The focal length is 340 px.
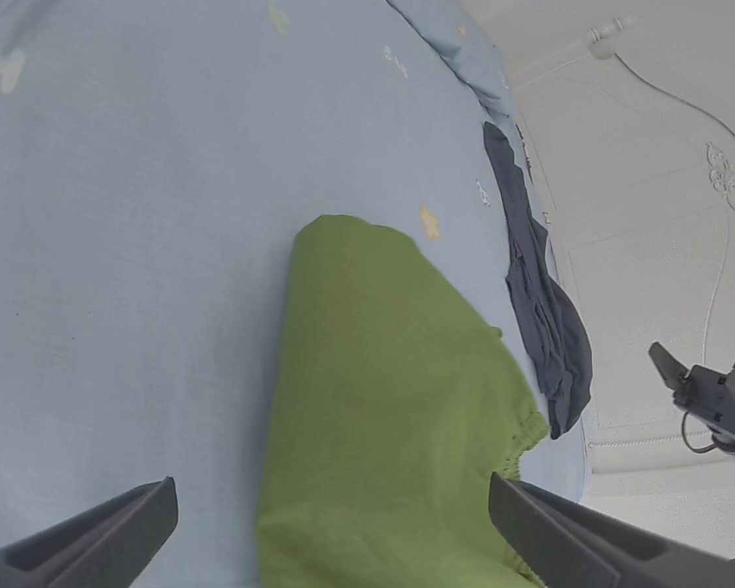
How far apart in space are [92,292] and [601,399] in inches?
39.69

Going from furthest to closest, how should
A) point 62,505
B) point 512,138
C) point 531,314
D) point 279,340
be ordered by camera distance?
point 512,138 → point 531,314 → point 279,340 → point 62,505

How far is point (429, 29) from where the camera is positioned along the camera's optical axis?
21.86 inches

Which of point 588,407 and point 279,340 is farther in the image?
point 588,407

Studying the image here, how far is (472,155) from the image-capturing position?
52.9 centimetres

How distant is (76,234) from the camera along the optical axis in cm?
9.7

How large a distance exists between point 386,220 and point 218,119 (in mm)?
142

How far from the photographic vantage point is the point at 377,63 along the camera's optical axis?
1.135ft

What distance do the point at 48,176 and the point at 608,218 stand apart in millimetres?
1118

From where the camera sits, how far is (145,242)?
11.8cm

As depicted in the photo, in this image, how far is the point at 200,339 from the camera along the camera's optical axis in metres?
0.127

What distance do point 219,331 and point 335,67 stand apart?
10.24 inches

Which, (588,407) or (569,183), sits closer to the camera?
(588,407)

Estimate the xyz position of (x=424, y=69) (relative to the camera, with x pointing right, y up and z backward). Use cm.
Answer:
(9.4, 35.2, -48.4)

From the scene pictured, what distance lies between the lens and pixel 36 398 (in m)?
0.074

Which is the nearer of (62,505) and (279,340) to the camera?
(62,505)

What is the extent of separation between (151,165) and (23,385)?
102 mm

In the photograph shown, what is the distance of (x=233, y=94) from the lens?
6.86 inches

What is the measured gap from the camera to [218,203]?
15.0cm

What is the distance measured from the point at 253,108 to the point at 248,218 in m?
0.077

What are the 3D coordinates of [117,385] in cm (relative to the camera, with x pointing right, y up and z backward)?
(-8.6, -3.1, -9.7)

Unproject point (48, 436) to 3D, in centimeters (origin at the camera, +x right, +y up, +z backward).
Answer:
(-10.0, -4.4, -7.4)

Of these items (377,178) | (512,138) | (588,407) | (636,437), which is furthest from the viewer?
(512,138)
